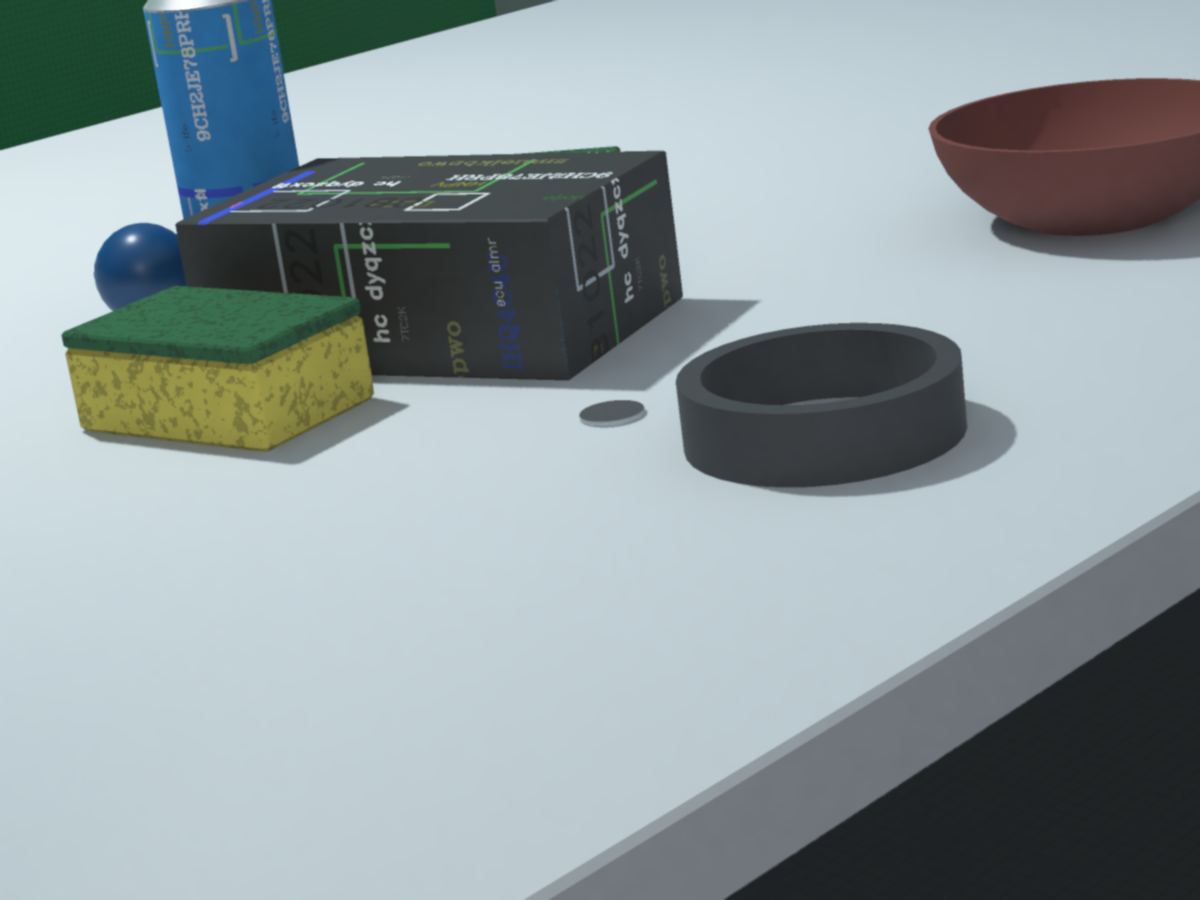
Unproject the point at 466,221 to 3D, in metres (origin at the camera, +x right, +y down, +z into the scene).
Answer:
(-0.048, -0.082, 0.841)

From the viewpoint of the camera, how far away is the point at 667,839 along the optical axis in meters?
0.53

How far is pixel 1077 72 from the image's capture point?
4.113 feet

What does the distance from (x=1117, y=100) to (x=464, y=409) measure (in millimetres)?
354

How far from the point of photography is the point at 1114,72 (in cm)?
124.1

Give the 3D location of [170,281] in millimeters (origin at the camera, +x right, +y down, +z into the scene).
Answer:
(-181, -71, 979)

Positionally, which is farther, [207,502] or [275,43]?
[275,43]

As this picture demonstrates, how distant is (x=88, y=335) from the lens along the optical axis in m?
0.84

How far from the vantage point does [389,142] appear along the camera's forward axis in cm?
131.1

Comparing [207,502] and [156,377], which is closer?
[207,502]

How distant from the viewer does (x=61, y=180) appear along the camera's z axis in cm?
132.7

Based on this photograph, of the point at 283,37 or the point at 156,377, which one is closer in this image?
the point at 156,377

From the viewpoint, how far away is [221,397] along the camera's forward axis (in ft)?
2.67

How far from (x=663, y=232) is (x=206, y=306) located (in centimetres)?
18.1

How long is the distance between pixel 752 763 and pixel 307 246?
1.277ft

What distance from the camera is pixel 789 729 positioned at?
1.836 feet

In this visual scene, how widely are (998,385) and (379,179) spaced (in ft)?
0.91

